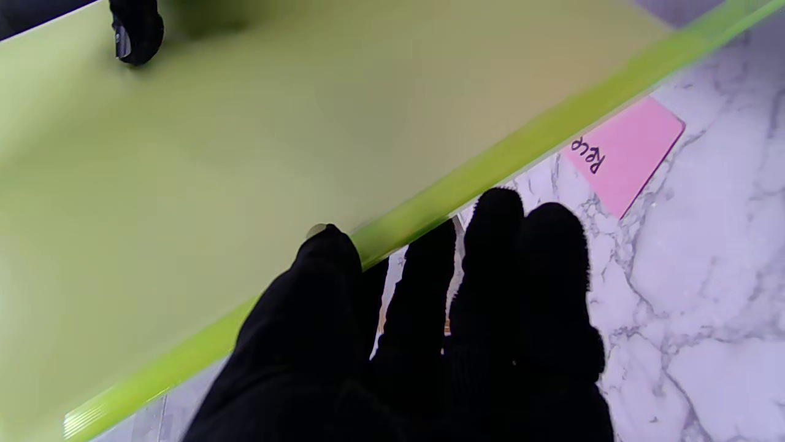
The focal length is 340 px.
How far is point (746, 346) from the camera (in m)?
0.168
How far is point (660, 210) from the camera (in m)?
0.207
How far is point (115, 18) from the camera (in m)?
0.164
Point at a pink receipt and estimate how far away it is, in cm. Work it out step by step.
Location: (617, 154)
Edge pixels: (591, 185), (655, 101)
Apparent size = sqrt((655 - 591)^2 + (185 - 101)^2) = 106 px
True size ≈ 7.3 cm
Depth = focal length * true size / apparent size = 340 * 7.3 / 106 = 23.4 cm
